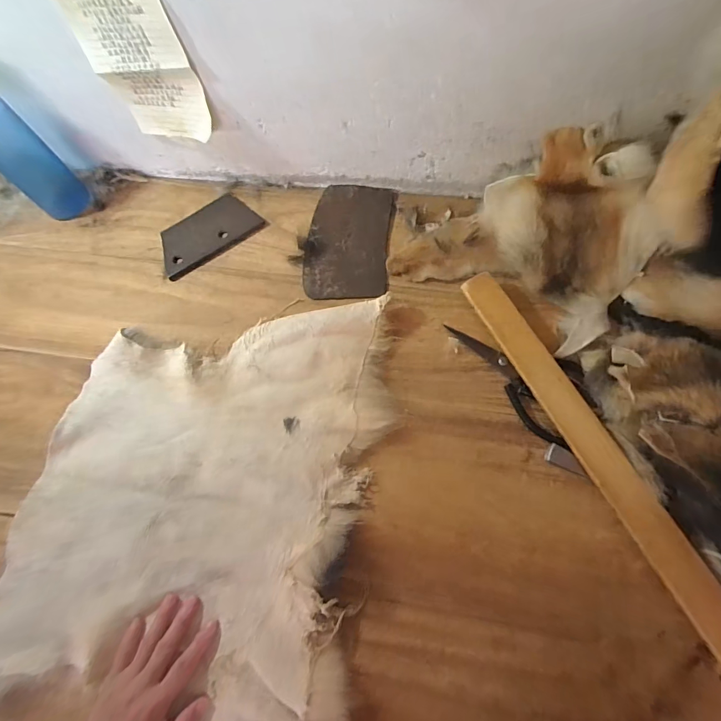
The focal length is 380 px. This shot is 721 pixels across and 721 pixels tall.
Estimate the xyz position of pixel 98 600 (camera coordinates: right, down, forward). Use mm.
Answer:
(-311, 284, 454)

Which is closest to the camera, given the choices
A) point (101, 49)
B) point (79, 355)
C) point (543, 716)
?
point (543, 716)

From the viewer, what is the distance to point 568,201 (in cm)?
52.4

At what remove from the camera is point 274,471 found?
484 millimetres

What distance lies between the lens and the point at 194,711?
1.306 feet

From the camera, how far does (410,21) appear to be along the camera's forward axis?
16.02 inches

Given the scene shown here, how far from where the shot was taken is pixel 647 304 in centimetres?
49.5

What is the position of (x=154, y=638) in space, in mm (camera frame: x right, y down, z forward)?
(-227, 306, 422)

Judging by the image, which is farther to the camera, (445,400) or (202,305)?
(202,305)

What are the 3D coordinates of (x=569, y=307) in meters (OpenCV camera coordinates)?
(0.286, -0.073, 0.525)

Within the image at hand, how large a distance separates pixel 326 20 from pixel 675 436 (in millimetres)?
587

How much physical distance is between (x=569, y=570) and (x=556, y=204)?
1.514ft

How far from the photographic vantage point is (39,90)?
0.577 meters

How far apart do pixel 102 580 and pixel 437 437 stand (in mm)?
441

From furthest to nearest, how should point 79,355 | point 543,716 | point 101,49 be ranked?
point 79,355 → point 101,49 → point 543,716

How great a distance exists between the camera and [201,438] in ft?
1.664

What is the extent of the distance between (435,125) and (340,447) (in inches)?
17.67

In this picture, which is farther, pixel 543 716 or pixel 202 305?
pixel 202 305

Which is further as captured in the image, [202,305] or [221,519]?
[202,305]

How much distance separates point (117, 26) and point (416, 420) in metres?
0.605

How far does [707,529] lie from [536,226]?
15.65 inches

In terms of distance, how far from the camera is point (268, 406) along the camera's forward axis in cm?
52.3

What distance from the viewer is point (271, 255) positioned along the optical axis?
62.1 centimetres
